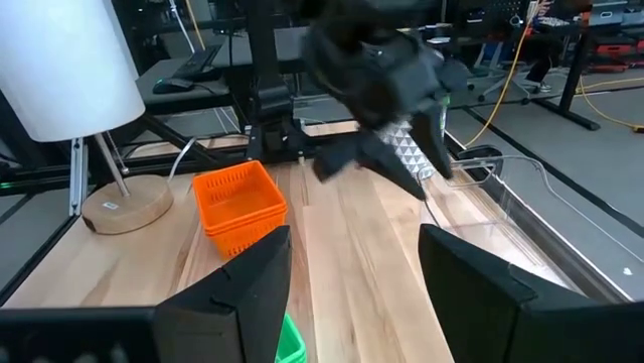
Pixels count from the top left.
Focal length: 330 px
With the gripper as reference, the green basket @ column 289, row 348 sits to the left.
The green basket @ column 289, row 348 lies ahead of the gripper tips, along the gripper axis, by 129 mm.
In the wrist view, the vertical jog that puts the tool tip in line with the green basket @ column 289, row 348 is 190 mm down.
